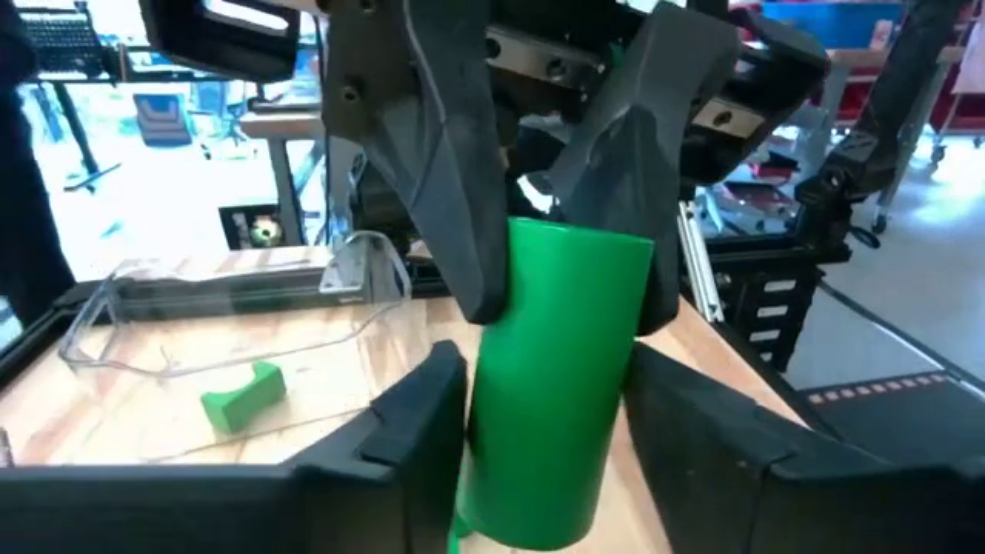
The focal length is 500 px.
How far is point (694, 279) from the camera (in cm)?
60.9
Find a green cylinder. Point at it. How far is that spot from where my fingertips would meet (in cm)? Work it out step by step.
Where the fingertips would meet: at (543, 369), depth ≈ 11.0 cm
Green cylinder: at (556, 347), depth ≈ 8.8 cm
Forward = object depth - fingertip depth = 8.8 - 11.0 = -2.2 cm
Right of the fingertips ≈ 0.0 cm
Down from the fingertips ≈ -0.8 cm
Straight-line distance = √(forward² + right² + down²) = √((-2.2)² + 0.0² + (-0.8)²) = 2.3 cm
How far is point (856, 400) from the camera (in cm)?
157.9
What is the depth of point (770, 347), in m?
0.735
